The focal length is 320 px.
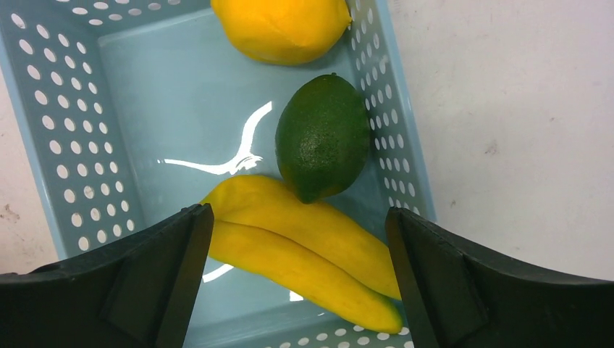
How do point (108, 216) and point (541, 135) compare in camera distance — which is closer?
point (108, 216)

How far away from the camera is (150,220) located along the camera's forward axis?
0.255 metres

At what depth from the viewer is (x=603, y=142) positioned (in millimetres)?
254

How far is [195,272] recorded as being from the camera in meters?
0.127

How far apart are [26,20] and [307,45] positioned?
167mm

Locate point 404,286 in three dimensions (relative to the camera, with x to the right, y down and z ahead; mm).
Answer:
(40, 45, 125)

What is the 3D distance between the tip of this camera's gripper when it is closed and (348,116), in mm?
75

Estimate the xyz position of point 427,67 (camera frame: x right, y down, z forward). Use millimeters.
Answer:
(98, -84, 250)

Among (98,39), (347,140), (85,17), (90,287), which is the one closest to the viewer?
(90,287)

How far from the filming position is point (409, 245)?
0.118 m

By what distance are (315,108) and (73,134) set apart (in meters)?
0.154

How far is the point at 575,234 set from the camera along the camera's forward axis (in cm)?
25.9

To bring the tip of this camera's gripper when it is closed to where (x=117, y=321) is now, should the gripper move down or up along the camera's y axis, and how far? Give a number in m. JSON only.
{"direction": "down", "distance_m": 0.017}

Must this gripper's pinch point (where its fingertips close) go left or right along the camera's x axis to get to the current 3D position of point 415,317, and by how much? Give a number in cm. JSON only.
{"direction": "right", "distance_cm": 4.3}

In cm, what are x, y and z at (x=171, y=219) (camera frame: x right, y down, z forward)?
(-5.1, 1.7, 12.0)

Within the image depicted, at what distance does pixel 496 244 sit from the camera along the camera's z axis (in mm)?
259

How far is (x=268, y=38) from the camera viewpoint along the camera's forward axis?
0.193 m

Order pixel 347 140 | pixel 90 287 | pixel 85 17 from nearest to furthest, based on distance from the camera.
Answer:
pixel 90 287 → pixel 347 140 → pixel 85 17

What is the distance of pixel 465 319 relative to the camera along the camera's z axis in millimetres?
78

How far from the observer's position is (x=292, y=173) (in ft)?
0.648

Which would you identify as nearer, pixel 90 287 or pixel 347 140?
pixel 90 287

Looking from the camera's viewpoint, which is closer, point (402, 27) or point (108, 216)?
point (108, 216)

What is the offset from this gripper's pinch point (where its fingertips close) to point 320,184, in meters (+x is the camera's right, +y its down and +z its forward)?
(0.013, -0.011, 0.046)

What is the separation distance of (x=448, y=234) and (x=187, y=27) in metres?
0.239

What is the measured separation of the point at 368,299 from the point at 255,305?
0.319 ft

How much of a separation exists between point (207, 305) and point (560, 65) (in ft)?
1.143

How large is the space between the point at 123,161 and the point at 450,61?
10.63 inches
